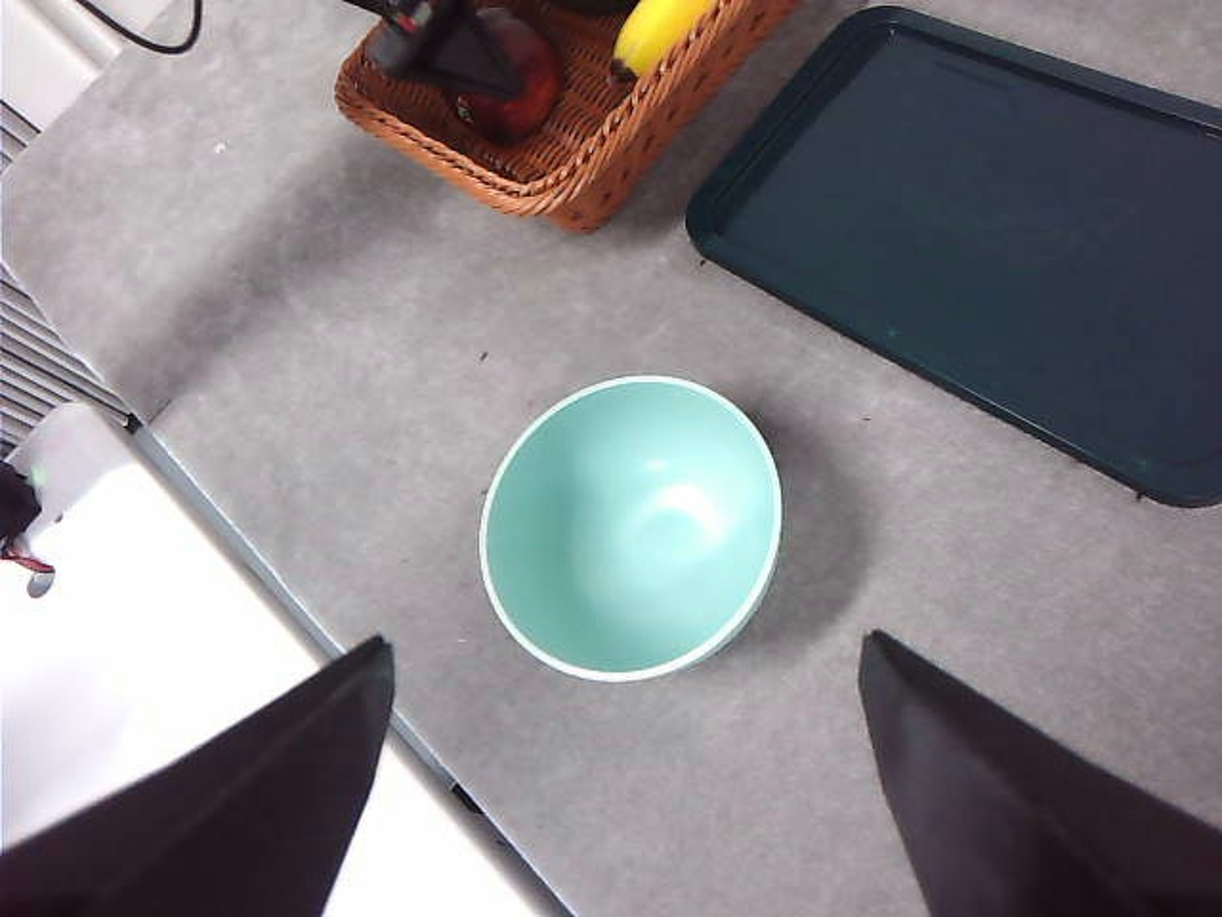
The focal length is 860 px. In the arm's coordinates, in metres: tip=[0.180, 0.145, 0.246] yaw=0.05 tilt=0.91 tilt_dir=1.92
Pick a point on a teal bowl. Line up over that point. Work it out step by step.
Teal bowl: at (631, 530)
Going straight down, the gripper lands at: (845, 817)
Offset right in the image ~ -0.079 m
Offset up in the image ~ 0.118 m
Image right, in the arm's axes = (cos(yaw), sin(yaw)) = (cos(0.05), sin(0.05)) = (0.999, 0.050)
Image up, in the arm's axes = (-sin(yaw), cos(yaw)) = (-0.050, 0.999)
Move = offset right * image right + offset up * image up = -0.079 * (0.999, 0.050) + 0.118 * (-0.050, 0.999) = (-0.085, 0.114) m
Goal = tip + move = (0.180, 0.145) + (-0.085, 0.114) = (0.095, 0.259) m
Distance to move = sqrt((-0.085)**2 + 0.114**2) = 0.142 m
Lined up before the move (within 0.02 m)? 0.142 >= 0.02, so no
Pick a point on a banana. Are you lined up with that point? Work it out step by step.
Banana: at (634, 56)
Going straight down, the gripper lands at: (845, 817)
Offset right in the image ~ -0.057 m
Offset up in the image ~ 0.343 m
Image right, in the arm's axes = (cos(yaw), sin(yaw)) = (cos(0.05), sin(0.05)) = (0.999, 0.050)
Image up, in the arm's axes = (-sin(yaw), cos(yaw)) = (-0.050, 0.999)
Move = offset right * image right + offset up * image up = -0.057 * (0.999, 0.050) + 0.343 * (-0.050, 0.999) = (-0.074, 0.340) m
Goal = tip + move = (0.180, 0.145) + (-0.074, 0.340) = (0.106, 0.485) m
Distance to move = sqrt((-0.074)**2 + 0.340**2) = 0.348 m
Lined up (within 0.02 m)? 0.348 >= 0.02, so no
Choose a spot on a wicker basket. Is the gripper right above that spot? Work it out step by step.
Wicker basket: at (575, 170)
Going straight down, the gripper lands at: (845, 817)
Offset right in the image ~ -0.082 m
Offset up in the image ~ 0.267 m
Image right, in the arm's axes = (cos(yaw), sin(yaw)) = (cos(0.05), sin(0.05)) = (0.999, 0.050)
Image up, in the arm's axes = (-sin(yaw), cos(yaw)) = (-0.050, 0.999)
Move = offset right * image right + offset up * image up = -0.082 * (0.999, 0.050) + 0.267 * (-0.050, 0.999) = (-0.095, 0.263) m
Goal = tip + move = (0.180, 0.145) + (-0.095, 0.263) = (0.085, 0.408) m
Distance to move = sqrt((-0.095)**2 + 0.263**2) = 0.280 m
Lined up (within 0.02 m)? 0.280 >= 0.02, so no
